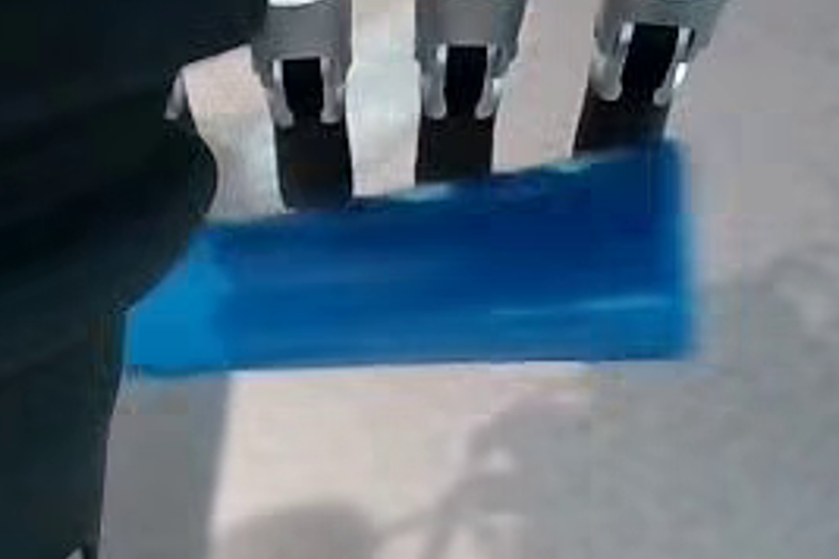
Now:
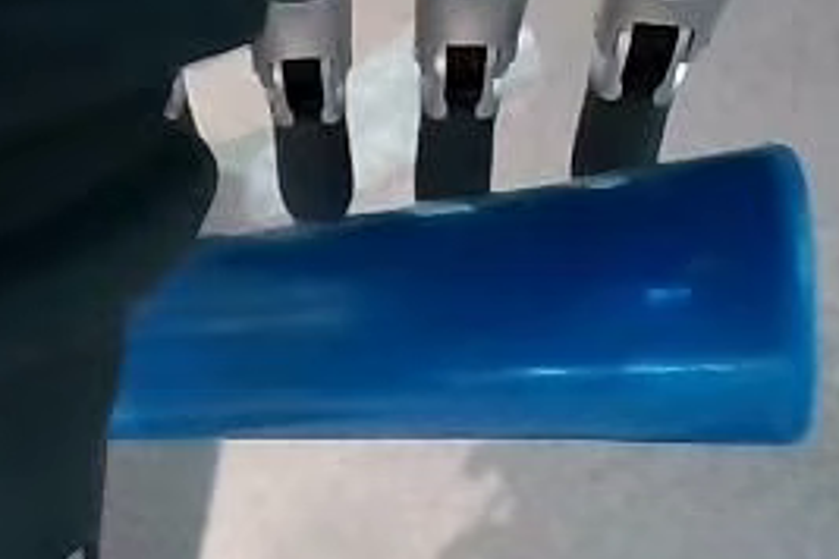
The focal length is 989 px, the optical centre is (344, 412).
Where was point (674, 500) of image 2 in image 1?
[655, 444]
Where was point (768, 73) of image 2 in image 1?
[742, 35]
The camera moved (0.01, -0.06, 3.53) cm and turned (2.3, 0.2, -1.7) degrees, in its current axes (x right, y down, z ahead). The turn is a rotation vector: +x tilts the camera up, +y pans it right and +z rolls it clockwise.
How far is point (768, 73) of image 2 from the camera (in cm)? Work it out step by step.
Same point in image 1: (742, 35)
Lens distortion: small
Corrected for the turn = (742, 35) rotated by (-2.3, -0.2, 1.7) degrees = (743, 92)
Disparity in x = 743 − 768 = -25 px
Pixels from centre = 743 − 344 = 399 px
Depth = (focal length × move right − pixels from centre × move ahead) ÷ disparity = (989 × 0.01 − 399 × 3.53) ÷ (-25) = (9.89 − 1408.47) ÷ (-25) = -1398.58 ÷ (-25) = 55.9 cm
